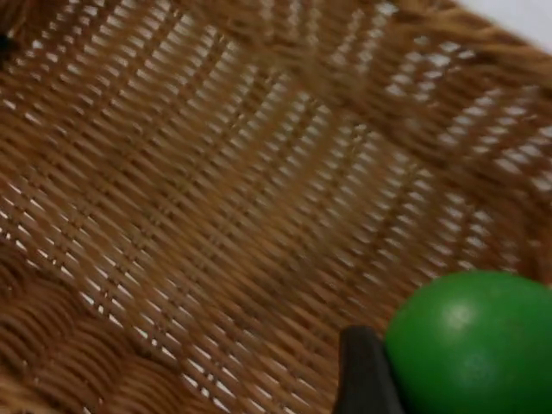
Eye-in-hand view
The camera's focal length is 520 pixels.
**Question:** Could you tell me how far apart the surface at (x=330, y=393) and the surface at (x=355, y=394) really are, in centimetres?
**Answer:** 16.8

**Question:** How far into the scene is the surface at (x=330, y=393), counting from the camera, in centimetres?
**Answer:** 24.7

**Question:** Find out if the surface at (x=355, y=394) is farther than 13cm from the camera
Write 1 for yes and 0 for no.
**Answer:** 0

